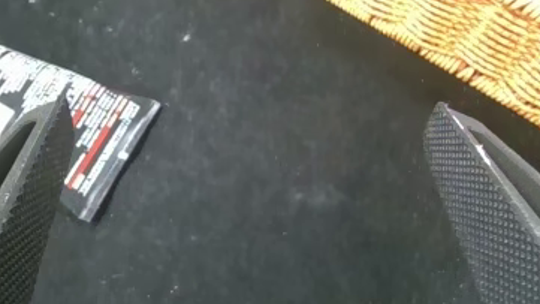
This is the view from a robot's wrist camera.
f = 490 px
| pixel column 124, row 187 depth estimate | 25 centimeters |
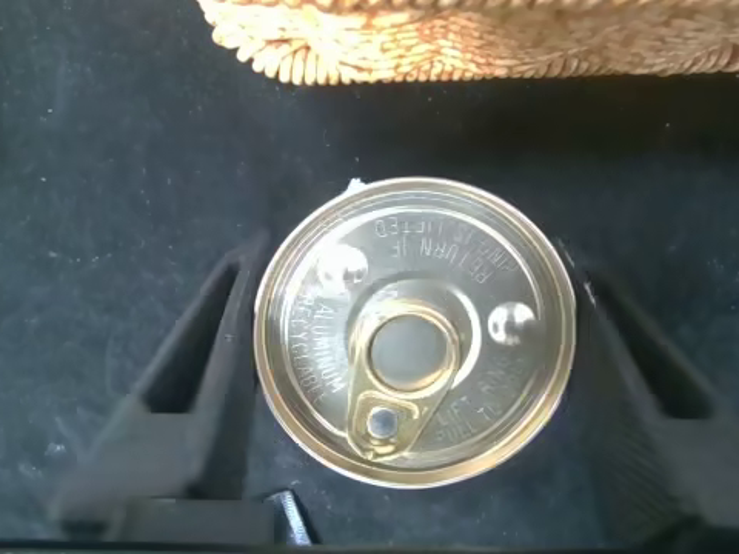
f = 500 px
| the can @ column 416, row 333 depth estimate | 11 centimeters |
